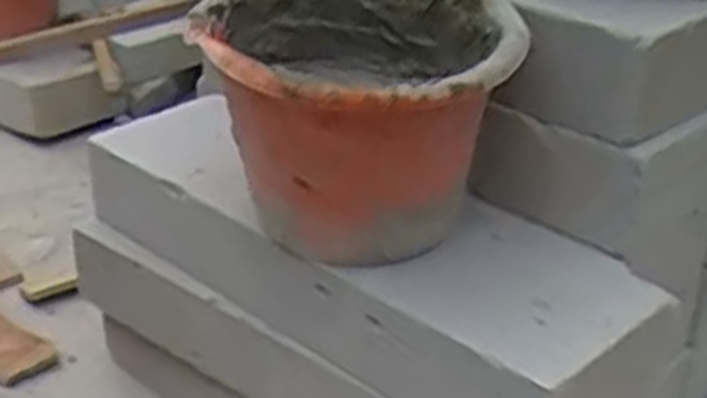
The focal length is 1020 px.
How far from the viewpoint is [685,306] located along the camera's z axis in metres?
0.980

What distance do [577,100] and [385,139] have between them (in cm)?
25.1

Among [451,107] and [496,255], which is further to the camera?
[496,255]

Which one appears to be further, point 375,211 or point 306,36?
point 306,36

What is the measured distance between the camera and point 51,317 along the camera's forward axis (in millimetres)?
1353

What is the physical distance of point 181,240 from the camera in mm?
1069

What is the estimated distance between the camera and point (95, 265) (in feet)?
3.819

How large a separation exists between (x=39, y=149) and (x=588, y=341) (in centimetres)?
122.1

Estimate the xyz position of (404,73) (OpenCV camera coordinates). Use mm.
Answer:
(50, -125, 1025)

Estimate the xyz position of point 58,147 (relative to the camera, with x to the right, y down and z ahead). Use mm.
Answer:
(-521, -91, 1782)

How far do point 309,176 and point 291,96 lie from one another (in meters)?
0.107

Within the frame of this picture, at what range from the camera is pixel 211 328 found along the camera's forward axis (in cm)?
105.6

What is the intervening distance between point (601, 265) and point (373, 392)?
240 millimetres

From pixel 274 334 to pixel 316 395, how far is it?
7.3cm

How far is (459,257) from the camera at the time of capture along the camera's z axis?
95.1cm

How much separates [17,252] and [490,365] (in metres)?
0.916

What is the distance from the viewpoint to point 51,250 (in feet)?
4.905

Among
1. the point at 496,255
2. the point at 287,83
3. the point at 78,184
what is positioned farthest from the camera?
the point at 78,184

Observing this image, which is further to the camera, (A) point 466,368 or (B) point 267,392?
(B) point 267,392

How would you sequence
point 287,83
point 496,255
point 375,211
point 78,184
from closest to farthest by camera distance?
point 287,83 → point 375,211 → point 496,255 → point 78,184

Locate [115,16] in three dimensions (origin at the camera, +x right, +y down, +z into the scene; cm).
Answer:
(-44.9, -34.6, 192.1)

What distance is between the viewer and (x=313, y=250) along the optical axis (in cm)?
92.4

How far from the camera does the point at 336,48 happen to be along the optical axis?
1.032 meters
